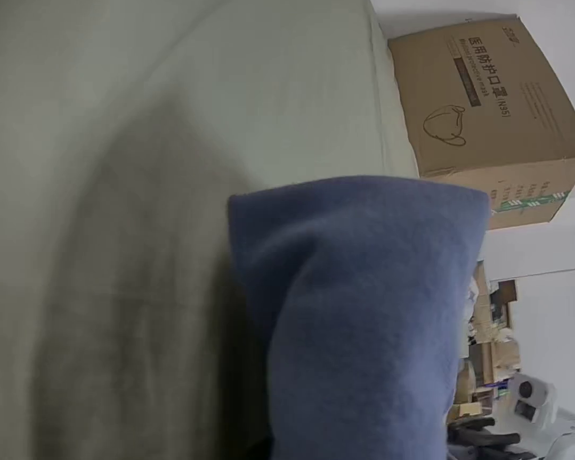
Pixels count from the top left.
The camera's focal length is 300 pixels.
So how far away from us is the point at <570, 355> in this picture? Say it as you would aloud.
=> seventy-six inches
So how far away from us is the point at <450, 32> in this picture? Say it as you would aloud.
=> thirty-two inches
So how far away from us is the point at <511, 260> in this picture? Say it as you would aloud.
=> ninety-nine inches
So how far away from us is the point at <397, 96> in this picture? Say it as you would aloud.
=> twenty-eight inches
